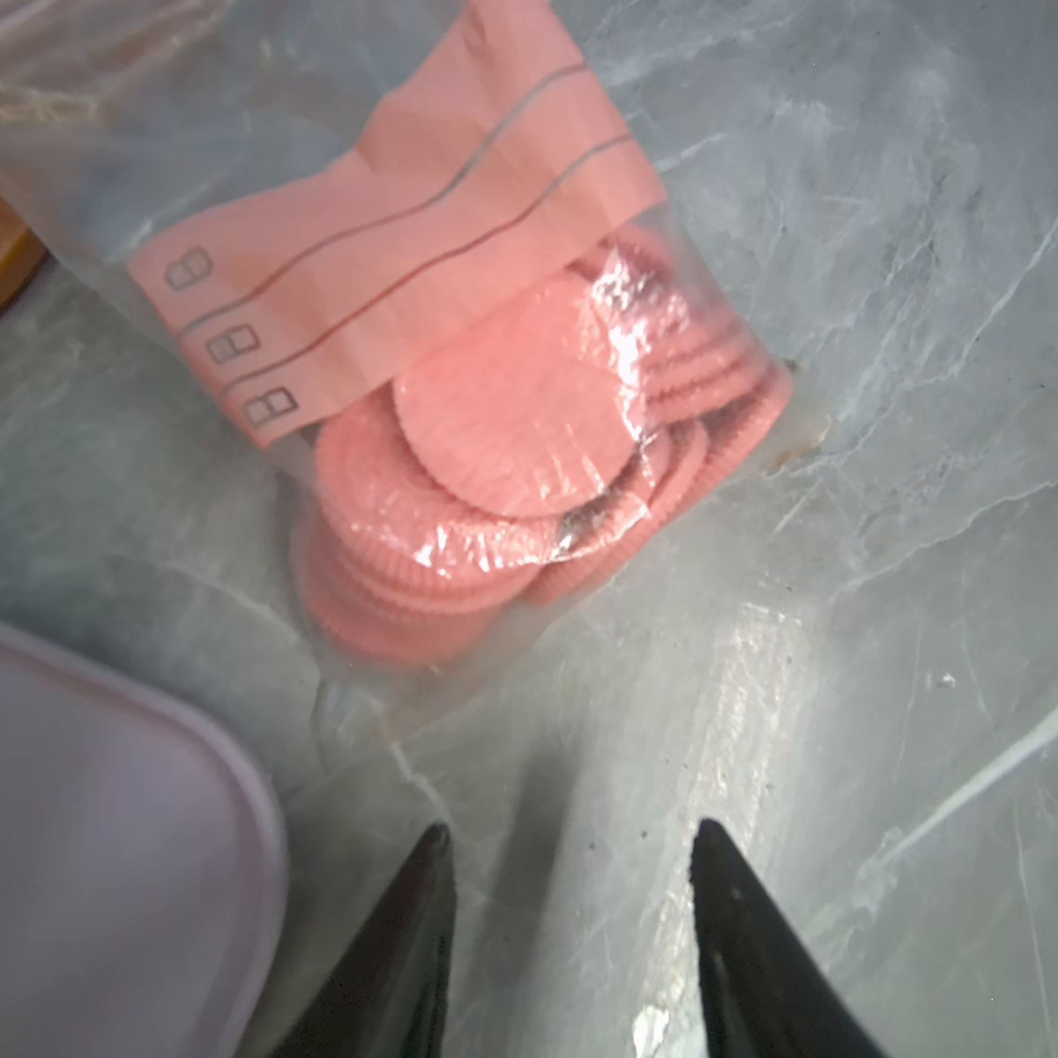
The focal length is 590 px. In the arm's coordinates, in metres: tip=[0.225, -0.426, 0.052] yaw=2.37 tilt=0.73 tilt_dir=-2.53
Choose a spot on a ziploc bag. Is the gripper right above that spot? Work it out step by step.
Ziploc bag: at (358, 192)
Spot straight below the gripper: (552, 808)
Gap right in the image ≈ -0.040 m
Gap up in the image ≈ 0.100 m
Image right, in the arm's axes = (cos(yaw), sin(yaw)) = (cos(2.37), sin(2.37)) = (-0.717, 0.697)
Image up, in the arm's axes = (-sin(yaw), cos(yaw)) = (-0.697, -0.717)
Move = gap right × image right + gap up × image up = -0.040 × (-0.717, 0.697) + 0.100 × (-0.697, -0.717) = (-0.041, -0.100) m
New position = tip + move = (0.225, -0.426) + (-0.041, -0.100) = (0.184, -0.526) m
Distance to move = √((-0.041)² + (-0.100)²) = 0.108 m
Lined up (within 0.02 m)? 0.108 ≥ 0.02, so no
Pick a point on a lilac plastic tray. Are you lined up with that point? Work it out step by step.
Lilac plastic tray: at (63, 912)
Spot straight below the gripper: (552, 808)
Gap right in the image ≈ -0.091 m
Gap up in the image ≈ -0.014 m
Image right, in the arm's axes = (cos(yaw), sin(yaw)) = (cos(2.37), sin(2.37)) = (-0.717, 0.697)
Image up, in the arm's axes = (-sin(yaw), cos(yaw)) = (-0.697, -0.717)
Move = gap right × image right + gap up × image up = -0.091 × (-0.717, 0.697) + (-0.014) × (-0.697, -0.717) = (0.075, -0.053) m
New position = tip + move = (0.225, -0.426) + (0.075, -0.053) = (0.300, -0.479) m
Distance to move = √(0.075² + (-0.053)²) = 0.092 m
Lined up (within 0.02 m)? 0.092 ≥ 0.02, so no
